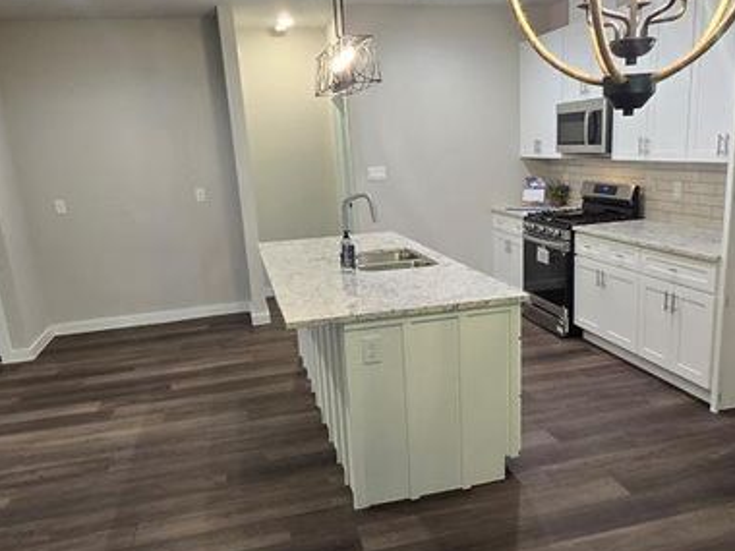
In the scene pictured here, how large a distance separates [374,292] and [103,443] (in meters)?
1.96

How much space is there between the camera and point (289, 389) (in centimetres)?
438

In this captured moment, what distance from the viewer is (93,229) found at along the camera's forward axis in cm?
612

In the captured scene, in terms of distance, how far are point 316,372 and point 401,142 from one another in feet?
9.58

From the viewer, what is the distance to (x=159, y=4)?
5.37m

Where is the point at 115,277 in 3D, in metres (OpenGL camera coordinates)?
(-2.33, -0.05, -6.25)

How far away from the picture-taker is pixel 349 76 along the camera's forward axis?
3.57m

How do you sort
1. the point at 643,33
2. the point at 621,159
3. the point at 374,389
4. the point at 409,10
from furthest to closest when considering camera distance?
the point at 409,10 → the point at 621,159 → the point at 374,389 → the point at 643,33

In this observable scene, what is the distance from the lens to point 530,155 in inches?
238

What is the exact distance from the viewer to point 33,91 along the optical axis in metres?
5.84

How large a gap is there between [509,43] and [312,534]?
16.0ft

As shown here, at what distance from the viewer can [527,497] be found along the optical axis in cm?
282

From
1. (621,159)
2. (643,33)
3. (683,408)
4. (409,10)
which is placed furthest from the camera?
(409,10)

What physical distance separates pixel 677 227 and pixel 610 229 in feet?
1.56

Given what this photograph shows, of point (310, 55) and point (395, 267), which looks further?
point (310, 55)

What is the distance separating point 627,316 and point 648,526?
1.93 meters

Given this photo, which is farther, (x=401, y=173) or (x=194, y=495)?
(x=401, y=173)

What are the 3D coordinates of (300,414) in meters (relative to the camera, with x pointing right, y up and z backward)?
(-0.39, -0.87, -3.95)

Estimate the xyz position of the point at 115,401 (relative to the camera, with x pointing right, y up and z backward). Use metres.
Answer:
(-1.67, -0.86, -4.40)

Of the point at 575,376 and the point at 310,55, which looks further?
the point at 310,55

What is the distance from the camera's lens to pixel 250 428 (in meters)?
3.80

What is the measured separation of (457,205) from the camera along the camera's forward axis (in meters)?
6.18

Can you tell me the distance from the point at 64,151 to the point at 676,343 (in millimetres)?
5224
